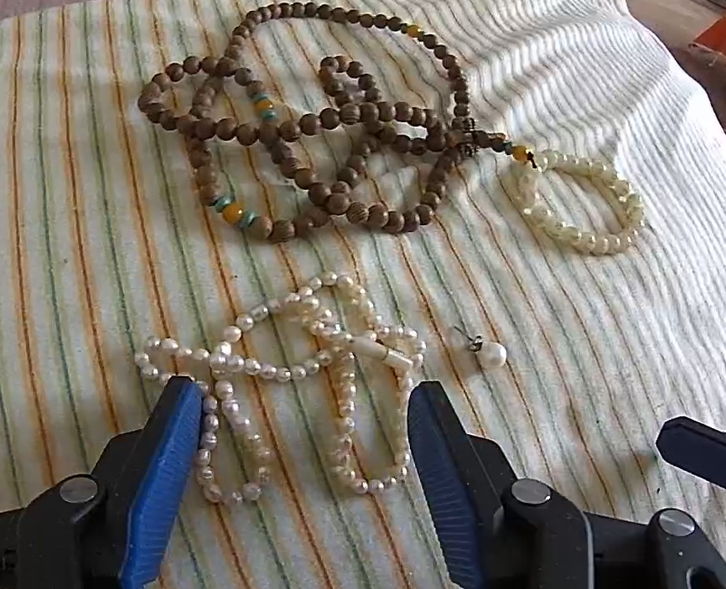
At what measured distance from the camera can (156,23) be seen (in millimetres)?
171

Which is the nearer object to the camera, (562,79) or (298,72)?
(298,72)

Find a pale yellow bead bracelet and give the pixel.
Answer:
(585,202)

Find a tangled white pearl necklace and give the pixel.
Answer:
[300, 369]

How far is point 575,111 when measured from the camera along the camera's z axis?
230mm

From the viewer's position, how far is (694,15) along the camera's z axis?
1.559 m

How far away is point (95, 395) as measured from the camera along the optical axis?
0.373 ft

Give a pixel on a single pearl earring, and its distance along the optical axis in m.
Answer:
[489,353], 0.150 m

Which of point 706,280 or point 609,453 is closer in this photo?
point 609,453

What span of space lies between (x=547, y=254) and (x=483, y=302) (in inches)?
1.49

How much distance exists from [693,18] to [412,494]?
7.294 ft

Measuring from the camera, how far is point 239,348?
131 millimetres

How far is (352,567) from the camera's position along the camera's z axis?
0.381 ft

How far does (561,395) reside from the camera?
0.516 feet

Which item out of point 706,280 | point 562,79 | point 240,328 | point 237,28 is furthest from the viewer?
point 562,79

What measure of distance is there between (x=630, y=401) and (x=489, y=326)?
0.065 meters

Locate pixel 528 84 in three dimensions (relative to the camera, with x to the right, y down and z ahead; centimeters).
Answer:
(8.0, -9.6, 22.0)

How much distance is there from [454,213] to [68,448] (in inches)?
5.47

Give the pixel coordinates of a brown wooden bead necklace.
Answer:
(325, 126)

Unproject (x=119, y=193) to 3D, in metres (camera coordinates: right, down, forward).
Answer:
(-0.071, -0.030, 0.138)

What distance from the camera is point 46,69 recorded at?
148 mm
